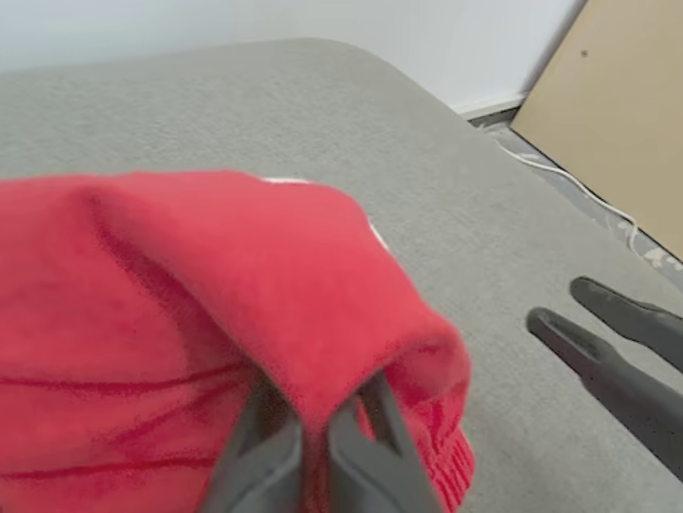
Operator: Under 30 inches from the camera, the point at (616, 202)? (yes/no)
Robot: No
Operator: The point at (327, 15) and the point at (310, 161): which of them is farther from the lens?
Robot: The point at (327, 15)
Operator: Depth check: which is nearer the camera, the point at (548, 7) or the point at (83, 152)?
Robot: The point at (83, 152)
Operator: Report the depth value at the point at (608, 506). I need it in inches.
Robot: 13.4 inches
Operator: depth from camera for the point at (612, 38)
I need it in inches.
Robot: 48.5 inches
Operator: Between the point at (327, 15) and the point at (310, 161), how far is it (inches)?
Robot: 15.3 inches
